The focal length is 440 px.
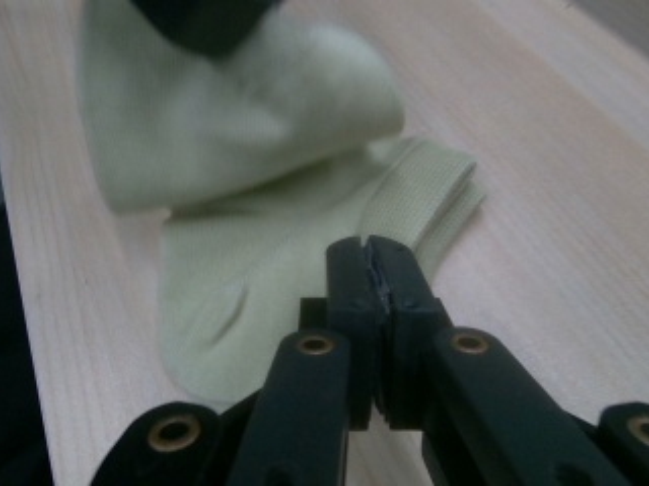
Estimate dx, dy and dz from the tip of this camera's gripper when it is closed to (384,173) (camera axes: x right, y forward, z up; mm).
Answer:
(8, 12, 26)

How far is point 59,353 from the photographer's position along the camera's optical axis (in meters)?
0.13

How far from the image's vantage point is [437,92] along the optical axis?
0.15 meters

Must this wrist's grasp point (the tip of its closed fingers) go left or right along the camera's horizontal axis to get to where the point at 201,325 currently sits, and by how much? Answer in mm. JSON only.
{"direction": "left", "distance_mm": 43}

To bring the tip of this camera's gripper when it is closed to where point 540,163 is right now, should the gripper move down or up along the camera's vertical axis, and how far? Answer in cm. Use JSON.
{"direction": "up", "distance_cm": 3.1}

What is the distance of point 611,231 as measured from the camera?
12.3cm

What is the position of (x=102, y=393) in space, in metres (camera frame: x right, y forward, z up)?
(-0.062, 0.122, -0.042)

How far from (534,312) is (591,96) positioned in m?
0.08

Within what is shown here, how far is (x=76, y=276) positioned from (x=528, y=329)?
135 millimetres

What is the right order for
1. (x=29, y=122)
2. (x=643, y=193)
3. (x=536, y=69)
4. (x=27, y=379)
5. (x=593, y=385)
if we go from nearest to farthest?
(x=593, y=385), (x=643, y=193), (x=536, y=69), (x=29, y=122), (x=27, y=379)

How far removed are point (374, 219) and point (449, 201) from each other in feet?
0.08

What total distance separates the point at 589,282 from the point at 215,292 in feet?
0.34

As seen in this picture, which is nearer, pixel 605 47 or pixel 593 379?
pixel 593 379

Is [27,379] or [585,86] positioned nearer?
[585,86]

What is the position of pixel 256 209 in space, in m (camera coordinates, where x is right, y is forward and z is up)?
(-0.020, 0.129, 0.010)

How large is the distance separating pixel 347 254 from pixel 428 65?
10.2 centimetres

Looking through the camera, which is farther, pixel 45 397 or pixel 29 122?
pixel 29 122

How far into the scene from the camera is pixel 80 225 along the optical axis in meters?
0.15

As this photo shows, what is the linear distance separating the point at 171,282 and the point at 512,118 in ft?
0.39

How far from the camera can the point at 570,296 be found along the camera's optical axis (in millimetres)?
116

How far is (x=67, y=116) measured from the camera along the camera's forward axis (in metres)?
0.17

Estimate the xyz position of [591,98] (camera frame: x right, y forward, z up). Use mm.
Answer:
(87, 143, 47)

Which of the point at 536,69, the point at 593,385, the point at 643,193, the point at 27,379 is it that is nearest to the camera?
the point at 593,385

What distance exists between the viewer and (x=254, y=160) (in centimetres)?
11.8

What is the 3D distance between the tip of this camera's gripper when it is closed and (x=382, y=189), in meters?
0.02

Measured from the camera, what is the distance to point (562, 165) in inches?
5.26

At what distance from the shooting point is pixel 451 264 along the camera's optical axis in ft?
0.41
